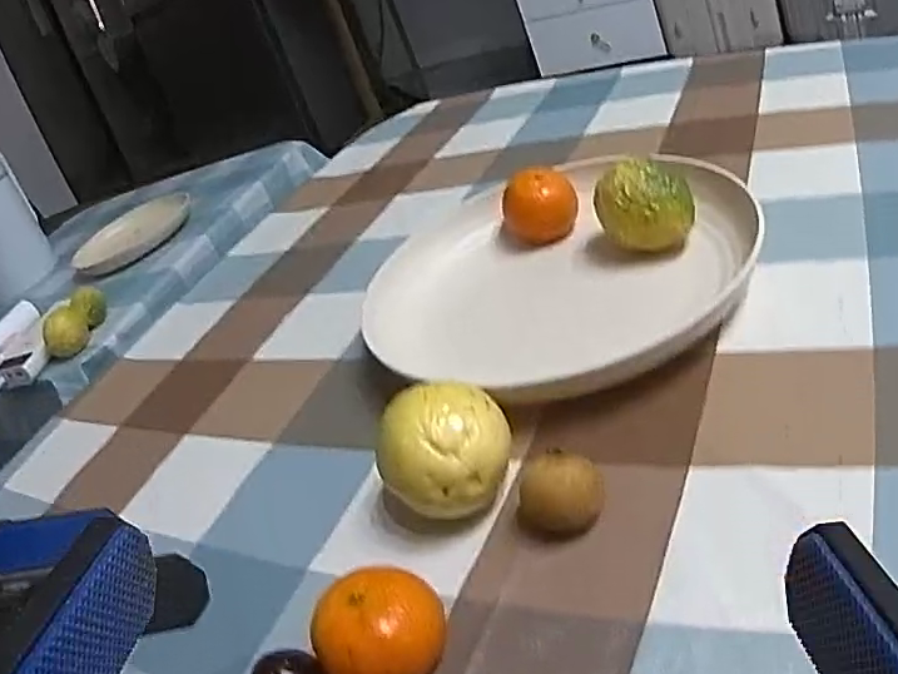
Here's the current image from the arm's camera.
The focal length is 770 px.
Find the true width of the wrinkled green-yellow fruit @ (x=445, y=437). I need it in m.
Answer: 0.045 meters
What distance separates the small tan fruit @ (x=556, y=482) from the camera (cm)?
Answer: 24.8 centimeters
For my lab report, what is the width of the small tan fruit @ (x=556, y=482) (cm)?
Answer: 2.9 centimeters
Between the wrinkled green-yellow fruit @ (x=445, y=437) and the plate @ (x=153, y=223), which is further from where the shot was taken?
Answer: the plate
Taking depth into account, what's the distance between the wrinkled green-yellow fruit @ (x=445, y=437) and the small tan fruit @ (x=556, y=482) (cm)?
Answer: 4.0 centimeters
